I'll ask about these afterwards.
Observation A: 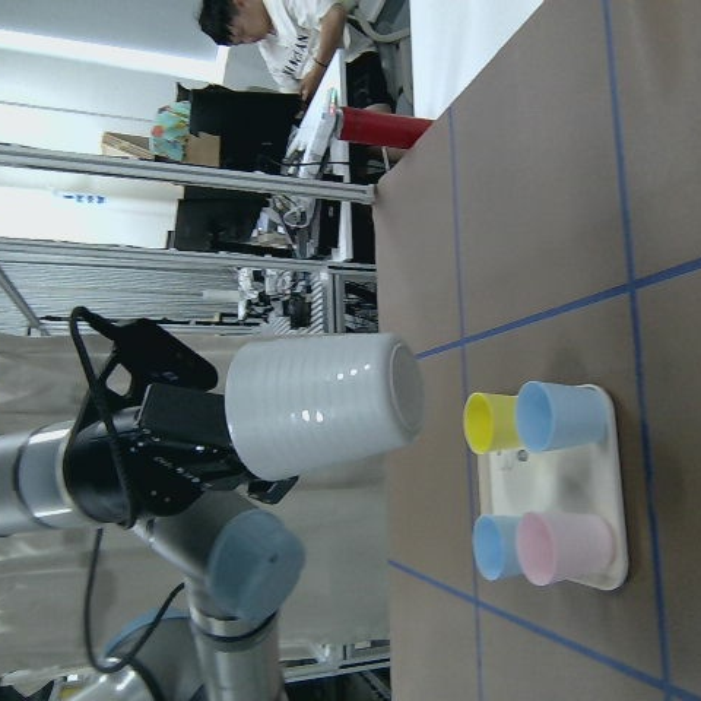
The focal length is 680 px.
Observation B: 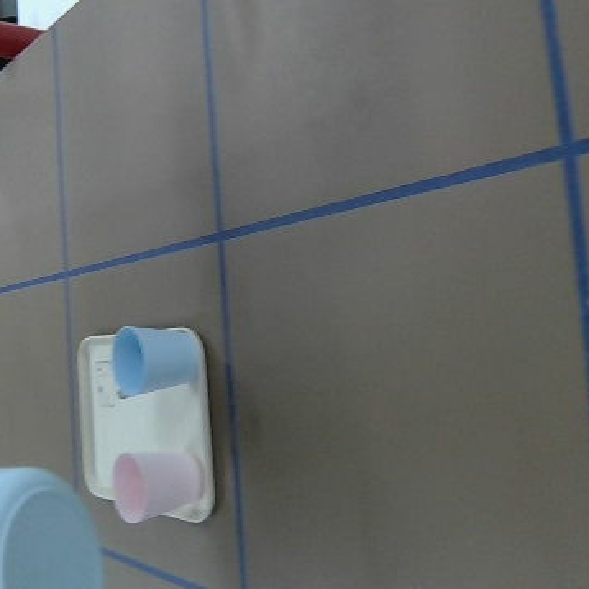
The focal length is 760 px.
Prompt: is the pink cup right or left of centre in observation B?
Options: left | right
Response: left

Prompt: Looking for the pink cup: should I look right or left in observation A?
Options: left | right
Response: right

